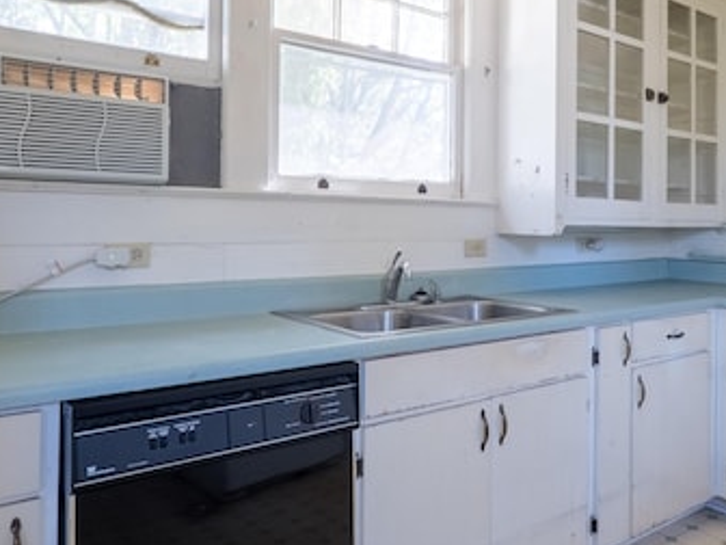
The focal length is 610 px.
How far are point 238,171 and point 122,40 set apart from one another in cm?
48

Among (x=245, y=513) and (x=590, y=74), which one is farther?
(x=590, y=74)

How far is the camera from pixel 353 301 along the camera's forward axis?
214 cm

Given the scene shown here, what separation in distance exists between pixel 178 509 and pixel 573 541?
51.3 inches

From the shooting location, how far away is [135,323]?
1.77 m

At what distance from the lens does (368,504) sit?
1573mm

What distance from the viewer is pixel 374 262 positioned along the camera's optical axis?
2195 mm

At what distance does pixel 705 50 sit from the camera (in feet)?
9.05

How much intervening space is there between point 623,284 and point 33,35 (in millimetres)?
2537

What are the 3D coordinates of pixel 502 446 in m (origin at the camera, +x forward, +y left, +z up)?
(1.80, -0.41, -0.50)

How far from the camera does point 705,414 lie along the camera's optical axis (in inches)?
92.6

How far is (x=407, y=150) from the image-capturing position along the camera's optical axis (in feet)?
7.61

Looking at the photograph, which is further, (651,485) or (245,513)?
(651,485)

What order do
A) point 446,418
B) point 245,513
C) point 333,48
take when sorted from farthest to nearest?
1. point 333,48
2. point 446,418
3. point 245,513

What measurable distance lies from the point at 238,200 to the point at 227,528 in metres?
0.94

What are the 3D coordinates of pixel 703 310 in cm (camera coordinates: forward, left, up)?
(230, -134, -15)

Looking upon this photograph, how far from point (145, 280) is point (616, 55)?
6.49 feet

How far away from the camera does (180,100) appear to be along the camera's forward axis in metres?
1.84

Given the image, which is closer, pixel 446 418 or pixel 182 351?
pixel 182 351

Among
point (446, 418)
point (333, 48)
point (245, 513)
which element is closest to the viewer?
point (245, 513)

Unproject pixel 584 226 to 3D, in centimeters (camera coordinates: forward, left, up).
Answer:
(237, -89, 19)

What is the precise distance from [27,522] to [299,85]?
142 cm

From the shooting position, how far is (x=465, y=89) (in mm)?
2389
